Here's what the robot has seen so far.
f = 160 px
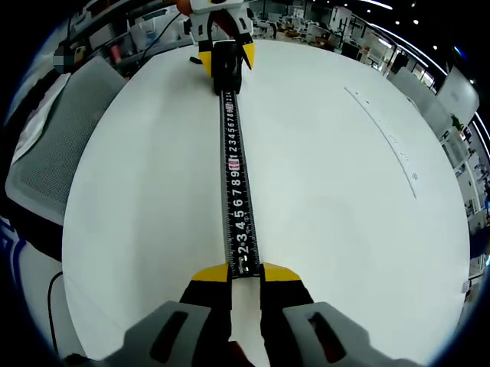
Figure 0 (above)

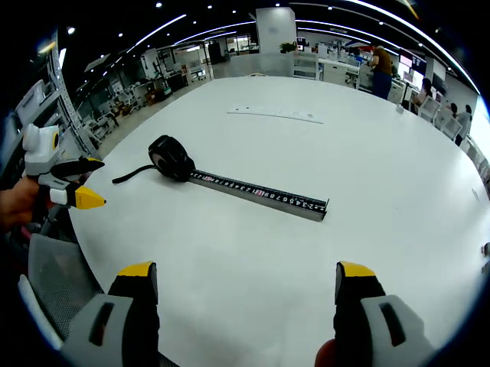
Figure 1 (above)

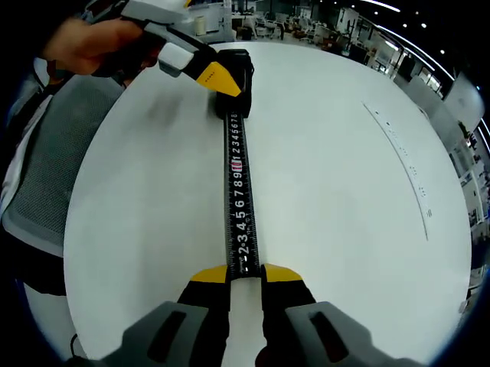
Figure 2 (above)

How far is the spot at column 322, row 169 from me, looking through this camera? 6.8 inches.
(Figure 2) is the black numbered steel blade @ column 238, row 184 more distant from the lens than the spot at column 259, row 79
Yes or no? No
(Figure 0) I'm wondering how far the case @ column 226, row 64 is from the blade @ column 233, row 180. approx 6.9 inches
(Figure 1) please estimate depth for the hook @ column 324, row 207 8.3 inches from the camera.
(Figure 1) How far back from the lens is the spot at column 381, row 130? Approximately 14.5 inches.
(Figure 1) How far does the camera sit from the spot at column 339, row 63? The camera is 75.5 inches from the spot at column 339, row 63.
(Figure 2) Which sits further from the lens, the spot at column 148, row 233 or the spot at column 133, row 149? Probably the spot at column 133, row 149.
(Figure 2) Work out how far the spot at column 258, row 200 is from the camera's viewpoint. That's 6.1 inches.
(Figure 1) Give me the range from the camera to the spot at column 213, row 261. I'd estimate 7.8 inches.
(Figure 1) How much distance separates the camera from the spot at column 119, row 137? Around 98.6 inches.
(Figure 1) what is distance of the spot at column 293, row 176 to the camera That's 11.0 inches.
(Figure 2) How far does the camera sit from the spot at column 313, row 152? 7.2 inches or so.
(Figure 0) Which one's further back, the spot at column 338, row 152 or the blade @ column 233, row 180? Farther: the spot at column 338, row 152
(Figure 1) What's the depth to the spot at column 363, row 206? I'd estimate 8.7 inches.
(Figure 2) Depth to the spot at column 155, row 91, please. 10.1 inches from the camera.
